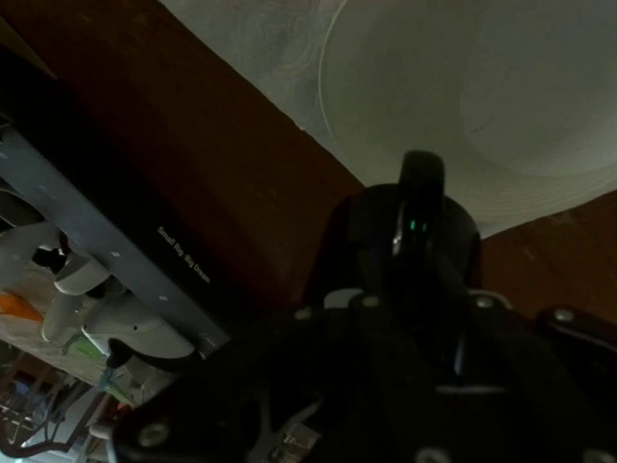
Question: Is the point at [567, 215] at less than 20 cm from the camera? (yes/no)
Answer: no

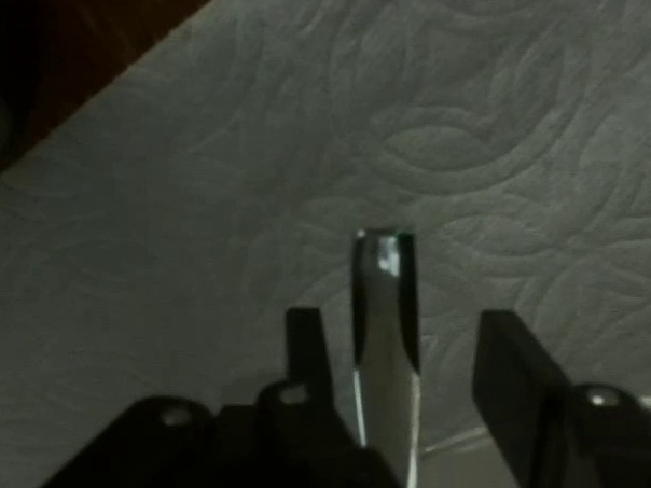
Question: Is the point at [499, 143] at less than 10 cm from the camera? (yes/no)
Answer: no

